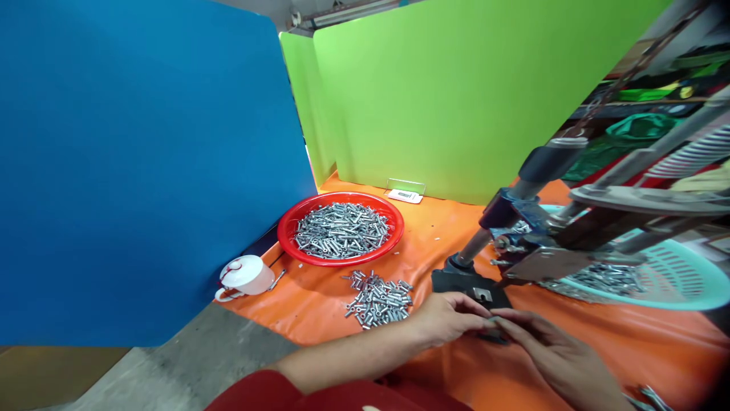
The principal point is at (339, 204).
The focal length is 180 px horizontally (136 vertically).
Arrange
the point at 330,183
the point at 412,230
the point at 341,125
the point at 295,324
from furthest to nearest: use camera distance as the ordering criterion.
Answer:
1. the point at 330,183
2. the point at 341,125
3. the point at 412,230
4. the point at 295,324

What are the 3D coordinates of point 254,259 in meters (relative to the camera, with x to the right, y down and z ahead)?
(-0.195, 0.168, 0.409)

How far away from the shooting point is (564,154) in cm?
19.2

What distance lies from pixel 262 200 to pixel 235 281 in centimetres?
24.7

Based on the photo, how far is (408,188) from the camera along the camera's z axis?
702 millimetres

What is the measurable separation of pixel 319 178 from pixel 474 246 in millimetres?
647

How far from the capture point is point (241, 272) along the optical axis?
0.38 metres

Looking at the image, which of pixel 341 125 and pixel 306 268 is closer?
pixel 306 268

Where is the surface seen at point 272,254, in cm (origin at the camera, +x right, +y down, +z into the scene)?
(-19.8, 19.8, 52.9)

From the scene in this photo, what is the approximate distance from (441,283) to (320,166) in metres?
0.67

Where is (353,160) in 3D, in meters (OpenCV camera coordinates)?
(0.058, -0.243, 0.740)

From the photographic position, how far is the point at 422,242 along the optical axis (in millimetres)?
512

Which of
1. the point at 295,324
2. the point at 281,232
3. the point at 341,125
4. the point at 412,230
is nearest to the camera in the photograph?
the point at 295,324

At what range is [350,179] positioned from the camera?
0.81 m

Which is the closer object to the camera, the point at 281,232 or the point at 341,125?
the point at 281,232

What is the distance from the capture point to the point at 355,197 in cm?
66.5

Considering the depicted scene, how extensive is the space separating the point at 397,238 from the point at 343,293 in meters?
0.21

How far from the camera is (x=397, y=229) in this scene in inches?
17.64

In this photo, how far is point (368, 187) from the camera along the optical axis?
78.4cm

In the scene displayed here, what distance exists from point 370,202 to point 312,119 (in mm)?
430

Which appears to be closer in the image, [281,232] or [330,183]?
[281,232]

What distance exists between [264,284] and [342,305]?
19.5 cm

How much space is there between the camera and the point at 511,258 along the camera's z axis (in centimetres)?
22.7
